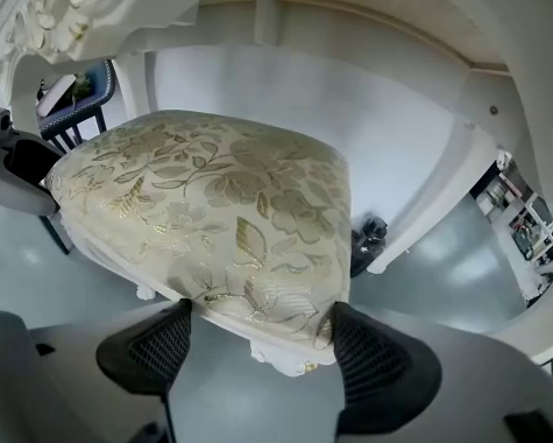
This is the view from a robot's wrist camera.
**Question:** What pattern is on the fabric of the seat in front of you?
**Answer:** The fabric has a pattern of flowers and leaves.

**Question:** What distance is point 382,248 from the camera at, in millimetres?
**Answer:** 503 millimeters.

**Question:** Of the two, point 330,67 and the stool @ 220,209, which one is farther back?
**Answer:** Point 330,67.

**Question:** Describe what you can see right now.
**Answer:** A cushioned seat with cream floral upholstery sits between your two black gripper fingers, under a white piece of furniture with carved decoration, on a grey floor with a dark blue chair off to the left.

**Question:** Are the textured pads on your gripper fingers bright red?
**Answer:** No, they're black.

